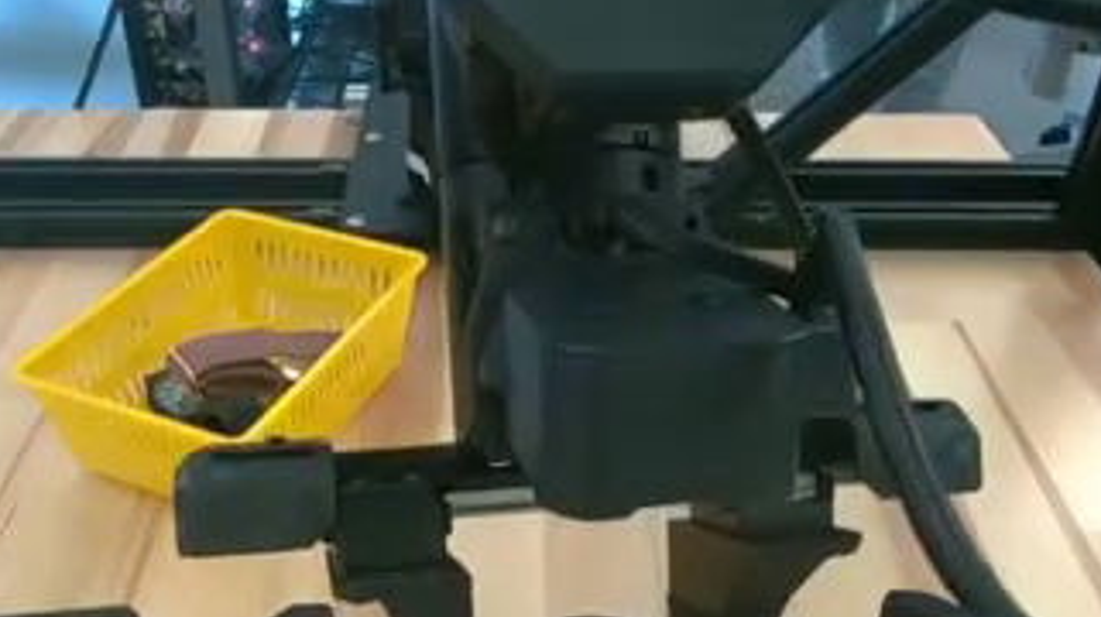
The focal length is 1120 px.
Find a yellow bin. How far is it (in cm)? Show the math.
Location: (255, 272)
Endpoints: (87, 465), (375, 243)
Apparent size = √((375 - 87)² + (465 - 243)²) = 364 px
Actual size ≈ 16.0 cm
Distance = focal length × actual size / apparent size = 1120 × 16.0 / 364 = 49.2 cm
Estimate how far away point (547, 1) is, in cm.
16.3
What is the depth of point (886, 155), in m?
0.70
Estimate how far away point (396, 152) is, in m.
0.65
